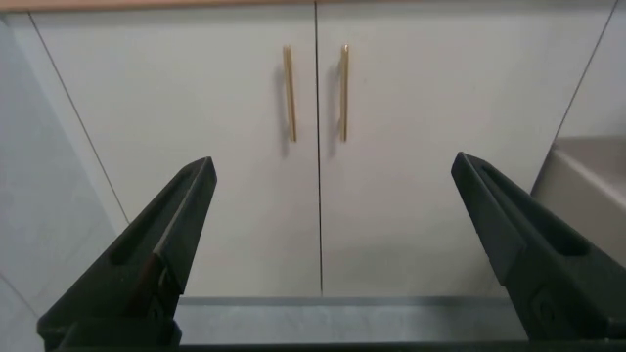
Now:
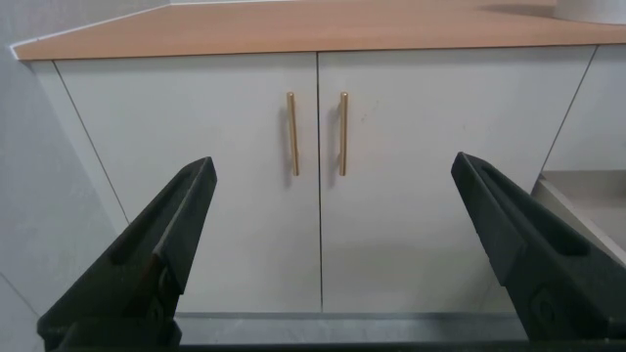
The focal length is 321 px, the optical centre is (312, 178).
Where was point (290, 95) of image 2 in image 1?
[287, 50]
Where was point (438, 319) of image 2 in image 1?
[442, 305]
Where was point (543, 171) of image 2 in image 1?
[556, 140]
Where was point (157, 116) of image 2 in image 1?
[145, 77]
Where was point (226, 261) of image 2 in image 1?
[220, 241]
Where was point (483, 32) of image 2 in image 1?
out of view
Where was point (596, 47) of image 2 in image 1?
out of view
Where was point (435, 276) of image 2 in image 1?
[440, 256]
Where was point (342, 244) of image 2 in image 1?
[343, 222]
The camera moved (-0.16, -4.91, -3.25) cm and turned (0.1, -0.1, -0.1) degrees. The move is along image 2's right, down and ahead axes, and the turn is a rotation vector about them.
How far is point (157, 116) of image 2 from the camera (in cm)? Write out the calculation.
Match in image 1: (145, 77)
Lens distortion: small
Corrected for the turn = (145, 77) rotated by (-0.1, 0.1, 0.1) degrees = (146, 77)
Shift in y = 77 - 116 = -39 px
Pixels from centre = 77 - 178 = -101 px
Depth = (focal length * move down - pixels from centre * move ahead) / shift = (321 * (-4.91) - (-101) * (-3.25)) / (-39) = (-1576.11 - 328.25) / (-39) = -1904.36 / (-39) = 48.8 cm
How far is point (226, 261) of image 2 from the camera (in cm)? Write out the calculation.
Match in image 1: (220, 241)
Lens distortion: small
Corrected for the turn = (220, 241) rotated by (-0.1, 0.1, 0.1) degrees = (220, 241)
Shift in y = 241 - 261 = -20 px
Pixels from centre = 241 - 178 = 63 px
Depth = (focal length * move down - pixels from centre * move ahead) / shift = (321 * (-4.91) - 63 * (-3.25)) / (-20) = (-1576.11 - (-204.75)) / (-20) = -1371.36 / (-20) = 68.6 cm
